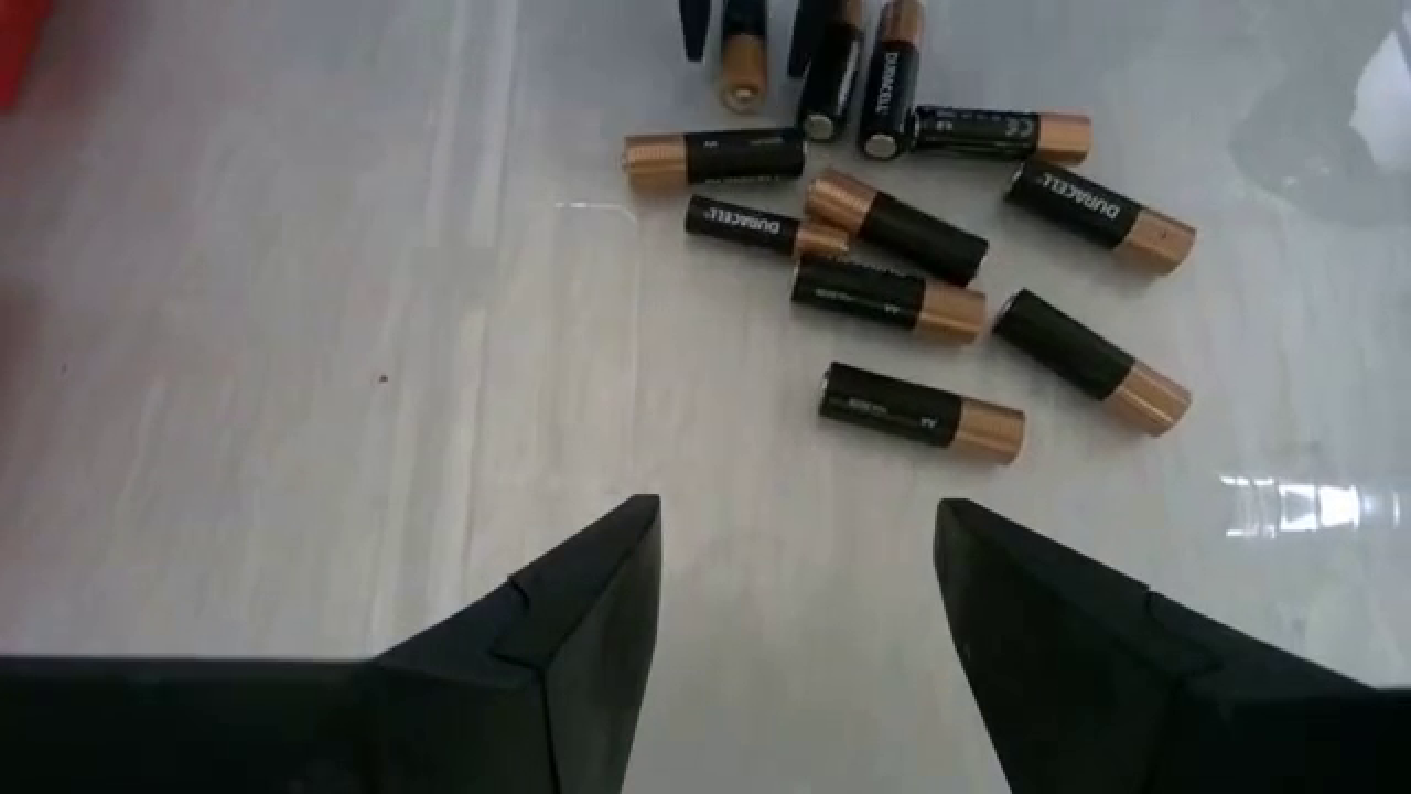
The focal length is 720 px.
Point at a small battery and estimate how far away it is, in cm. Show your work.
Position in the image: (1149, 239)
Edges: (1015, 179), (1186, 256)
Size in pixels = sqrt((1186 - 1015)^2 + (256 - 179)^2) = 188 px
True size: about 4.9 cm
Depth = focal length * true size / size in pixels = 720 * 4.9 / 188 = 18.8 cm
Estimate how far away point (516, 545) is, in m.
0.169
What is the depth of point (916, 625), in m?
0.167
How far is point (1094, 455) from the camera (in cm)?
18.1
